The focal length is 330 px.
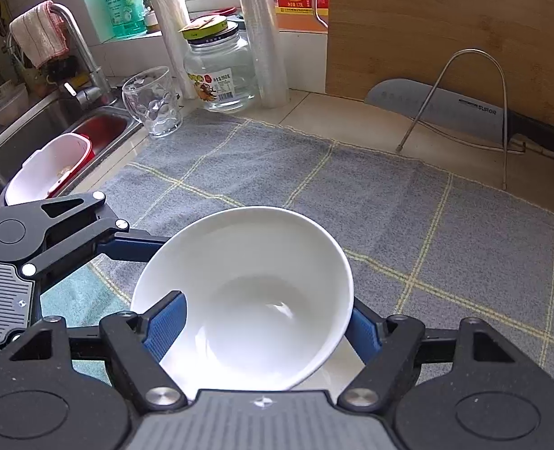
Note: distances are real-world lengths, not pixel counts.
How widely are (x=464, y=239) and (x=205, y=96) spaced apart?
1.389ft

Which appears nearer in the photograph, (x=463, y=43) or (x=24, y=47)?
(x=463, y=43)

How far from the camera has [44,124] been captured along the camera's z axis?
833mm

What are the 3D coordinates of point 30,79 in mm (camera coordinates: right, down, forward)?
(-866, -514, 865)

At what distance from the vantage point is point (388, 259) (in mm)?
302

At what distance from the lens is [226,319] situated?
168mm

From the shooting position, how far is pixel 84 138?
0.557 meters

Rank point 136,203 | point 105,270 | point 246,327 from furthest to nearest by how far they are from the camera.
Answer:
point 136,203 → point 105,270 → point 246,327

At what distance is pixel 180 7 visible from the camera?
0.456 meters

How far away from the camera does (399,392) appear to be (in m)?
0.062

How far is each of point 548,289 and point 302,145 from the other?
0.336 metres

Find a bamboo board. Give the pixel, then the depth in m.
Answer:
[455, 25], 0.285 m

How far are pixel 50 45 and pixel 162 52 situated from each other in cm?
25.7

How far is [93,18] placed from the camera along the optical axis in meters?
0.647

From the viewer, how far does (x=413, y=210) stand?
0.334 meters

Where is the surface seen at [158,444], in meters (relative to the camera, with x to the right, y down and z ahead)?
(-0.018, 0.034, 0.042)

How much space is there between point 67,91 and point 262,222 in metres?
0.718

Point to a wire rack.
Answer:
(446, 106)

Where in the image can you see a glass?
(153, 102)

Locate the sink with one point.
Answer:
(49, 138)

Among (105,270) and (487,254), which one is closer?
(487,254)

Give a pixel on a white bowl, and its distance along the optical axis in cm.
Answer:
[247,286], 17.3 cm
